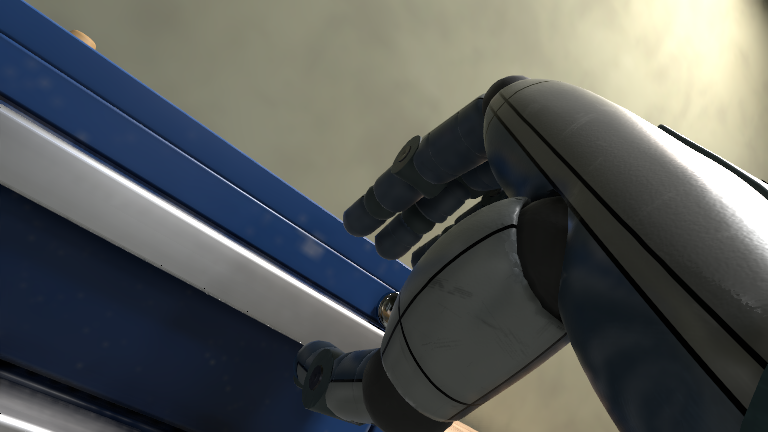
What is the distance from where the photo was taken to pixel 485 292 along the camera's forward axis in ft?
0.270

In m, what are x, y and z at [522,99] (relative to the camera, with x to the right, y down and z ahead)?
(0.031, -0.026, 0.108)

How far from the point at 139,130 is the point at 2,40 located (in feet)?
0.194

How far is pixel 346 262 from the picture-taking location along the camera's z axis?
0.899 ft

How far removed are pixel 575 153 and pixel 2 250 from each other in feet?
0.730

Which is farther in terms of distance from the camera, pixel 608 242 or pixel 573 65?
pixel 573 65

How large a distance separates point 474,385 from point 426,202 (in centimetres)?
10.0

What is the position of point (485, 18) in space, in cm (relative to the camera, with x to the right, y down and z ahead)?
(19.0, -36.9, 91.3)

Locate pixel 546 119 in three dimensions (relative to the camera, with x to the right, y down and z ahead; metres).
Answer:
(0.032, -0.019, 0.097)

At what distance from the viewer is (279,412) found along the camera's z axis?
0.258 meters

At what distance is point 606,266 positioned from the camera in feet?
0.221

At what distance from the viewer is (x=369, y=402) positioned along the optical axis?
0.343ft

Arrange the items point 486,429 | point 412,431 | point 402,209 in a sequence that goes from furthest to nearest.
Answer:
point 486,429, point 402,209, point 412,431

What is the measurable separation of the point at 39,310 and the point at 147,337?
0.145ft

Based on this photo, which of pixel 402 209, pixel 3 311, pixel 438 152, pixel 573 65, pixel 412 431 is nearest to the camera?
pixel 412 431

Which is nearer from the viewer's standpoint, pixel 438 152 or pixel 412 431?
pixel 412 431

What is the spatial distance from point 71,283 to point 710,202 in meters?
0.233

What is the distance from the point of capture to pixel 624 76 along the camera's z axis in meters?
1.111

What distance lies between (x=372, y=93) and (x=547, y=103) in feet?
2.384

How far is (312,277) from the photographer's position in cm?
26.5

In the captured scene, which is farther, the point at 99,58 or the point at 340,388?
the point at 99,58

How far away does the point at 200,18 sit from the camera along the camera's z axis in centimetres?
67.3

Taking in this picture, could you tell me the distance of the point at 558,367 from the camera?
1.036 m
